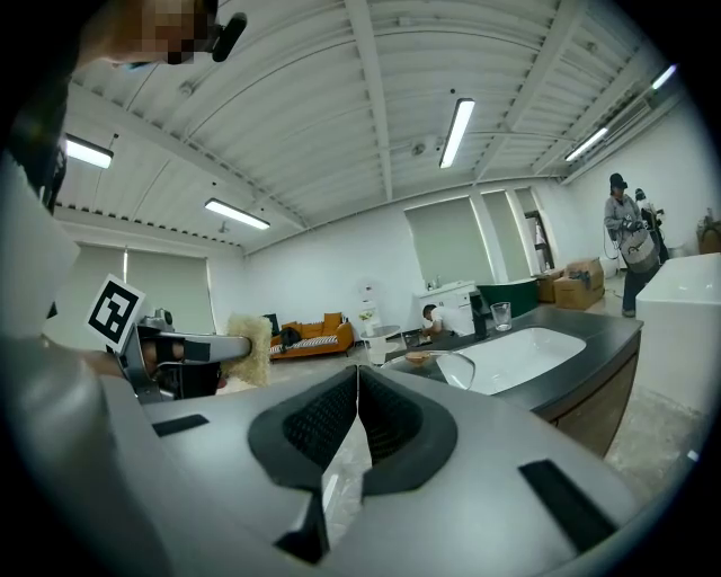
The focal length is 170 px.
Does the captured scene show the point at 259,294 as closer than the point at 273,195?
No

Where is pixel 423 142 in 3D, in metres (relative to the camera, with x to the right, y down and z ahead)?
(0.760, -1.713, 1.615)

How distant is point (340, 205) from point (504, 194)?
3.78 metres

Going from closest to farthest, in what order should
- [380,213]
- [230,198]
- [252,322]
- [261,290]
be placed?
[252,322] < [230,198] < [380,213] < [261,290]

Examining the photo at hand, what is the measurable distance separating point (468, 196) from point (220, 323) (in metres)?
6.12

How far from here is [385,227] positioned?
3.39 m

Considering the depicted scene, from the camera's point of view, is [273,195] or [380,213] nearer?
[273,195]

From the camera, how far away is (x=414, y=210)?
3.33m

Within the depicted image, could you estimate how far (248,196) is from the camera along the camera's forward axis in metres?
2.05

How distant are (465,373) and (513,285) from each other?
2987mm

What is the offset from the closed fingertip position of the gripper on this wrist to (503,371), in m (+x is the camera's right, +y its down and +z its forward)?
(0.405, 0.184, 0.254)

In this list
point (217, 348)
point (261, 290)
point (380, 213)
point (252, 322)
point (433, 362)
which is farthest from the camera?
point (261, 290)

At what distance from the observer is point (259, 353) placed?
0.18 metres

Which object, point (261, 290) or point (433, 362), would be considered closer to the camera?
point (433, 362)

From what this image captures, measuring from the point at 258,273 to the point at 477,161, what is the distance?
5439 mm

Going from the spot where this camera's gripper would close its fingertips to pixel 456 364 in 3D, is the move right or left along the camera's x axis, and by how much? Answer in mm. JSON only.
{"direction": "right", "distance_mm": 298}

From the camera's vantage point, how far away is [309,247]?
12.140 ft

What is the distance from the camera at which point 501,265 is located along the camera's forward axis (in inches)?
115.25

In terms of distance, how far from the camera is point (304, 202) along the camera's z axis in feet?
9.57

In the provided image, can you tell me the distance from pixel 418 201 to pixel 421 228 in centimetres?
60.0

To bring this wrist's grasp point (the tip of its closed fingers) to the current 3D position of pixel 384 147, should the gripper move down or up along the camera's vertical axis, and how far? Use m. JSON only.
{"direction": "up", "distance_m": 1.803}

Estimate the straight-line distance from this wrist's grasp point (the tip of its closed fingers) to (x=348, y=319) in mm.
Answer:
3451

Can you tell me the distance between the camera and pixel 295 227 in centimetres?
328.7

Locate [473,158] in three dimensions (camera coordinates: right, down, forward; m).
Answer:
(2.080, -2.323, 2.327)

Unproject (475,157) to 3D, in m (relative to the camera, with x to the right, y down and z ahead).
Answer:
(2.116, -2.338, 2.298)

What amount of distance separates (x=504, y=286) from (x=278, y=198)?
160.33 inches

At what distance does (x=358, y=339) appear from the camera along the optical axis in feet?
11.25
